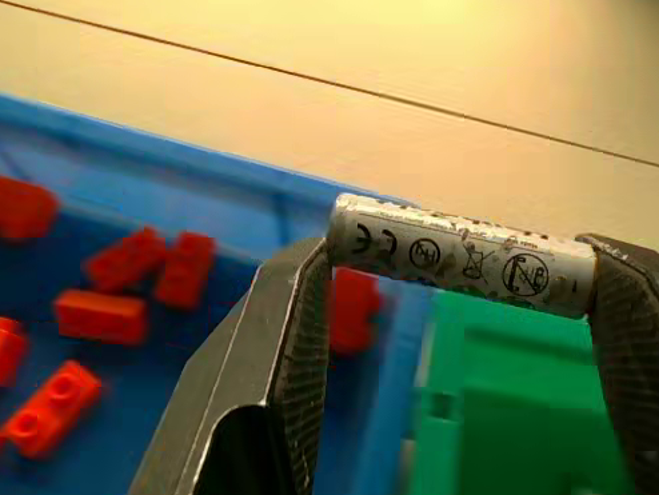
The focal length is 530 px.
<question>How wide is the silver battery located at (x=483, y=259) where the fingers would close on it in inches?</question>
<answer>0.5 inches</answer>
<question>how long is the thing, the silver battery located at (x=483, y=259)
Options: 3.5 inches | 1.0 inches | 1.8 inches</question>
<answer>1.8 inches</answer>
